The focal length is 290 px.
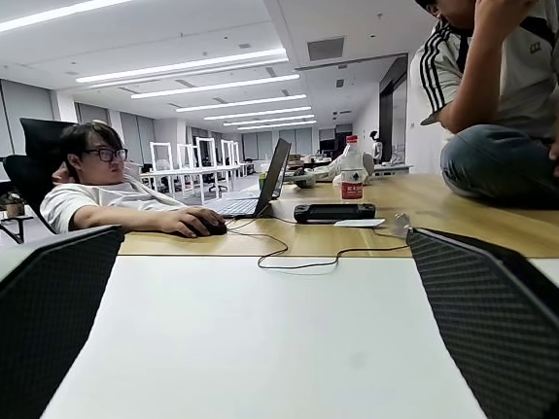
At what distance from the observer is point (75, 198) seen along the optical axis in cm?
82.4

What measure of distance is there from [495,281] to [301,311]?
0.894 ft

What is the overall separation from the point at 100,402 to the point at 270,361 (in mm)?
128

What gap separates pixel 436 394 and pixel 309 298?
16.0 centimetres

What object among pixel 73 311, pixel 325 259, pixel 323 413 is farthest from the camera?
pixel 325 259

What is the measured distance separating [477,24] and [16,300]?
0.903m

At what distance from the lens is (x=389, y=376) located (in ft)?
0.716

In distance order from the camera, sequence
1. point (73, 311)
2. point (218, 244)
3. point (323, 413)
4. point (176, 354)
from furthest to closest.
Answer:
point (218, 244)
point (176, 354)
point (323, 413)
point (73, 311)

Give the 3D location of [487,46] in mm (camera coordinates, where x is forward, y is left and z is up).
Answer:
(690, -471, 369)

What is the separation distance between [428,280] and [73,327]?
9.5 cm

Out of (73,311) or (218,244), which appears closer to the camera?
(73,311)

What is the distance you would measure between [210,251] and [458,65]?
915 mm

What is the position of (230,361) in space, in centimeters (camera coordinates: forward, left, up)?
(24.4, 4.1, -12.8)

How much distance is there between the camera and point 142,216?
2.395ft

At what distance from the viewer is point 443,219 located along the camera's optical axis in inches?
26.11

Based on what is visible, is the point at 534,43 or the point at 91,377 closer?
the point at 91,377

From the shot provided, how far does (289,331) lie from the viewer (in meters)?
0.281

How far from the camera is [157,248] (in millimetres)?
578

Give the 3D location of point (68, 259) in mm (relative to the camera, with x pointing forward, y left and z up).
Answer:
(69, 51, -12)

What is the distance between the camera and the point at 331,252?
496 millimetres

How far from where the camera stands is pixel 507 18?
24.68 inches

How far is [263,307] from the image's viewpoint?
0.326 m
